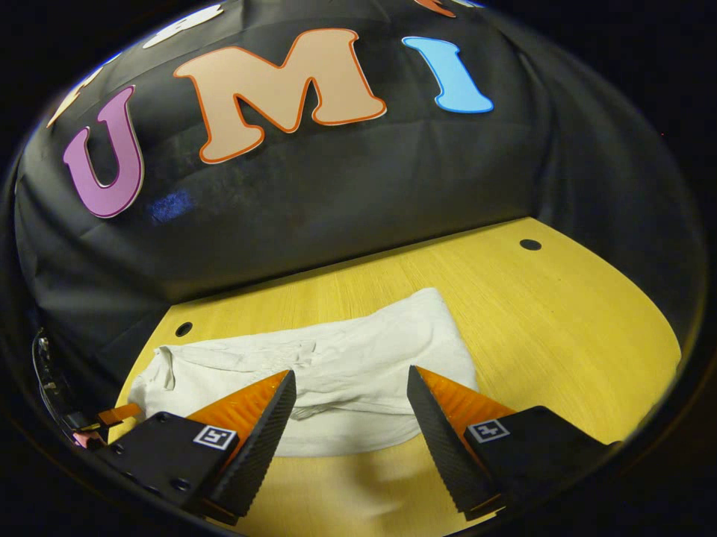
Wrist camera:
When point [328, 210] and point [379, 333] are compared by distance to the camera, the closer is point [379, 333].
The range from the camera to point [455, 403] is 94 millimetres.
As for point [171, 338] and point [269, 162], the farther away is point [171, 338].
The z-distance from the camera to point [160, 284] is 461 millimetres.
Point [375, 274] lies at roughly 513 millimetres from the camera.
